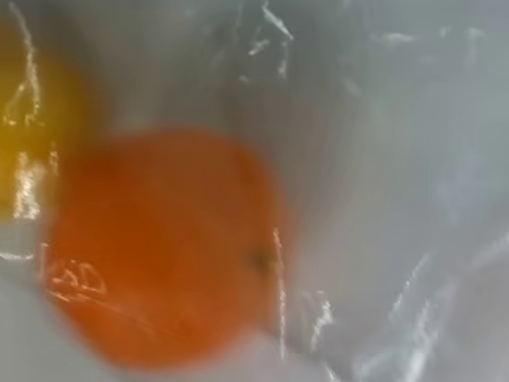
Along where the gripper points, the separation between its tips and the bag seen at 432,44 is 19.0 cm.
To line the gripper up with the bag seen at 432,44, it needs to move 8.2 cm to the right.
